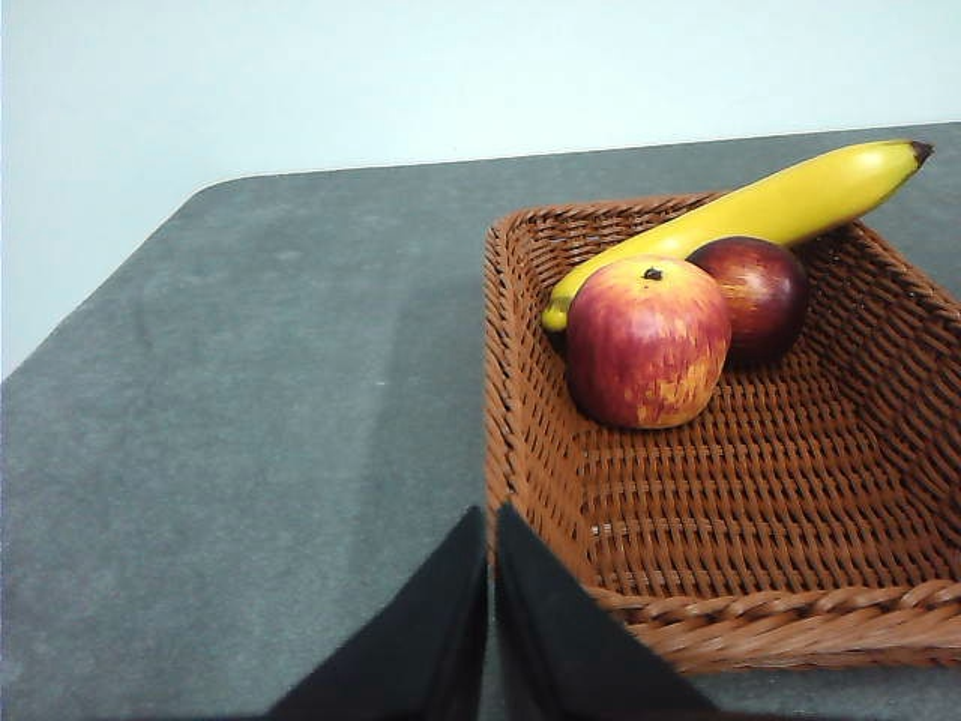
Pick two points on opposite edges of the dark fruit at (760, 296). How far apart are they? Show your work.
Real span ≈ 5.7 cm
Edge pixels: (737, 237), (781, 349)
Span in pixels = √((781 − 737)² + (349 − 237)²) = 120 px
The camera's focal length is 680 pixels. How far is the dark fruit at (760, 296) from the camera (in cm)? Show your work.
Depth = focal length × real span / span in pixels = 680 × 5.7 / 120 = 32.3 cm
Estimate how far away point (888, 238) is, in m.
0.473
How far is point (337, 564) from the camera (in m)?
0.266
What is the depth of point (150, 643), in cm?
24.2
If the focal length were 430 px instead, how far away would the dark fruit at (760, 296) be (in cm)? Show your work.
Depth = focal length × real span / span in pixels = 430 × 5.7 / 120 = 20.4 cm
